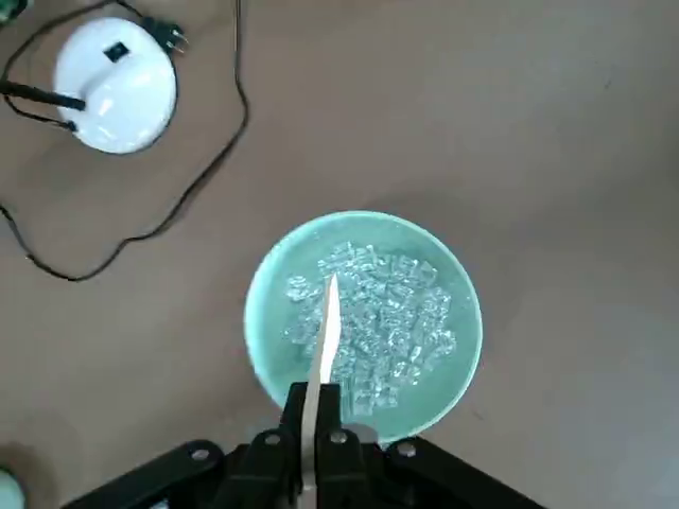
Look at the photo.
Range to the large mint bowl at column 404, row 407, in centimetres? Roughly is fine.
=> It's 36 centimetres away.
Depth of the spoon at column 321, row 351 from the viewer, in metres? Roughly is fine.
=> Roughly 0.18 metres from the viewpoint.
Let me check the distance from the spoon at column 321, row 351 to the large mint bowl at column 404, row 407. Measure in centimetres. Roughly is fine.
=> The distance is about 22 centimetres.
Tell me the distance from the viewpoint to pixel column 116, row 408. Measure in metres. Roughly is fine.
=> It's 0.49 metres away.
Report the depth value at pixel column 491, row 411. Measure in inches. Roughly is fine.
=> Its depth is about 17 inches.
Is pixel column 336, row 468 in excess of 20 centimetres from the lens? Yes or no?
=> no
